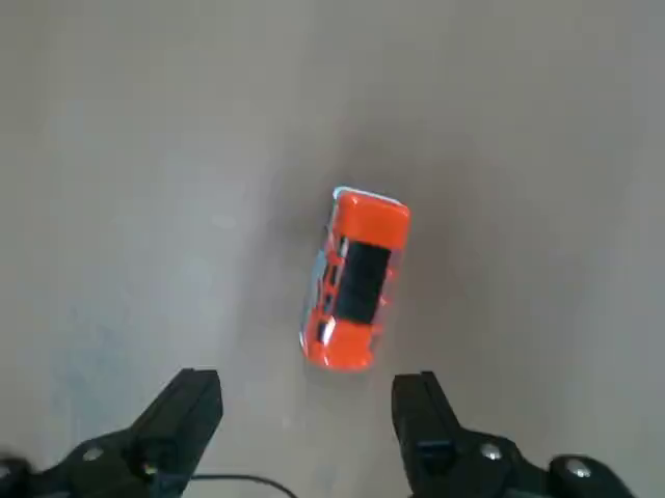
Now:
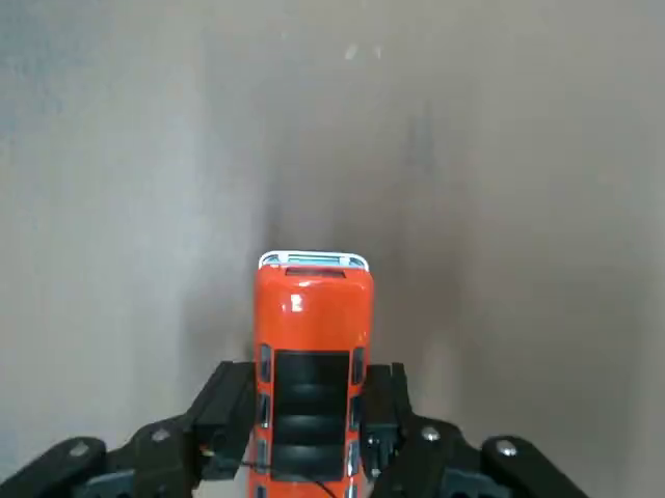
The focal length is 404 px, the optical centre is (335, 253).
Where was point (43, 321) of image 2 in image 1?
out of view
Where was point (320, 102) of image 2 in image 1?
[259, 451]
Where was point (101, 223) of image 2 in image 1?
out of view
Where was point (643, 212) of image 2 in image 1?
out of view
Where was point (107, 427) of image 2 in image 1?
out of view
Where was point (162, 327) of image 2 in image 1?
out of view
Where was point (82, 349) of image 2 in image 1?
out of view
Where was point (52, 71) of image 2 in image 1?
[101, 427]
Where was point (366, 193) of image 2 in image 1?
out of view
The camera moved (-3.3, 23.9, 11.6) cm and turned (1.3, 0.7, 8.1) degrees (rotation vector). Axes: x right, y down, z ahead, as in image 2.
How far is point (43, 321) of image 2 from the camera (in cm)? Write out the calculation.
Match in image 1: out of view, so can't triangulate
Depth ≈ 17.9 cm
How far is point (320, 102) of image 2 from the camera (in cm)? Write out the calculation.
Match in image 1: (259, 451)
Lens distortion: small
Corrected for the turn = (259, 451) rotated by (-1.3, -0.7, -8.1) degrees = (283, 472)
Shift in y = 472 - 102 = 370 px
Pixels from centre = 472 - 253 = 219 px
Depth = (focal length × move down - pixels from centre × move ahead) / shift = (404 × 23.9 - 219 × 11.6) / 370 = (9655.6 - 2540.4) / 370 = 7115.2 / 370 = 19.2 cm
